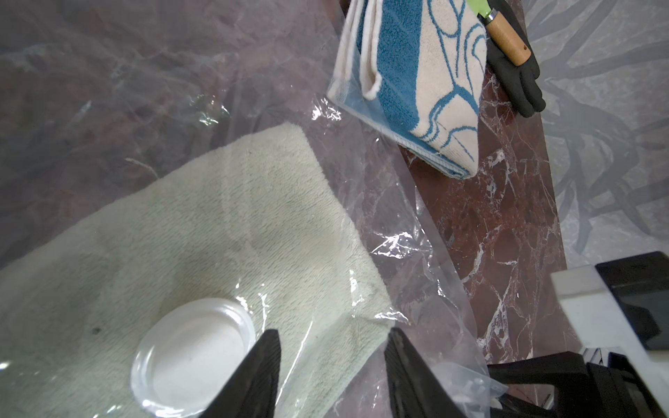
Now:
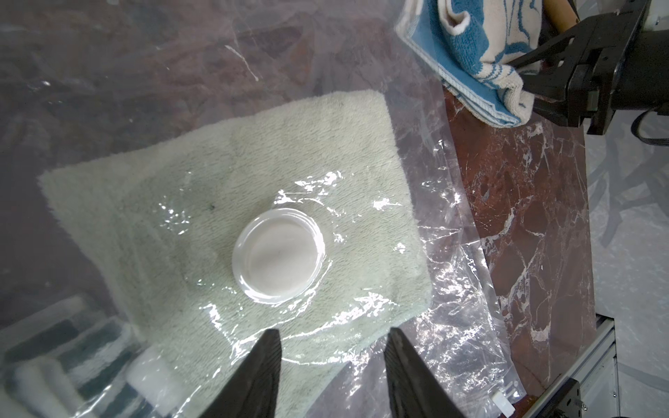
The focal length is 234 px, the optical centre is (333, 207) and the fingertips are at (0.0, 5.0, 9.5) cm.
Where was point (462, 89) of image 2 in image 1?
[409, 145]
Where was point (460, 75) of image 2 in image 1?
[402, 133]
